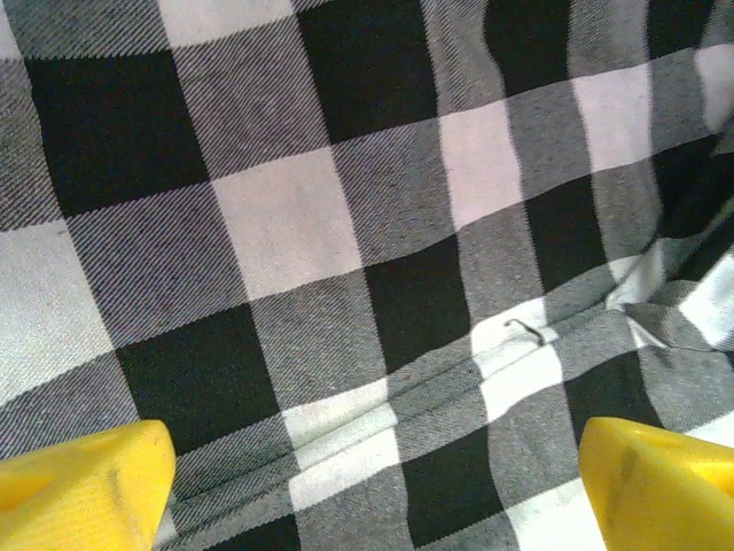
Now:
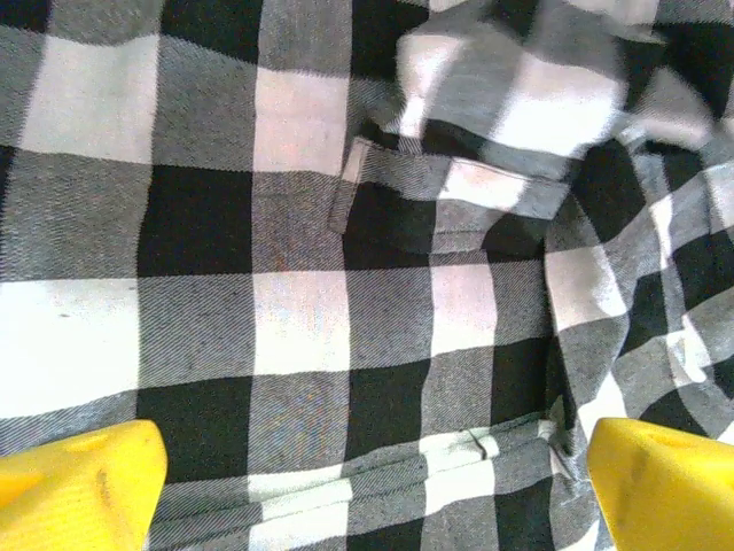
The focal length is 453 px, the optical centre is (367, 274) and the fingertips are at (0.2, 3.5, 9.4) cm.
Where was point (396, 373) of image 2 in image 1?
[421, 260]
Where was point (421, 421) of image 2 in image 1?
[467, 310]
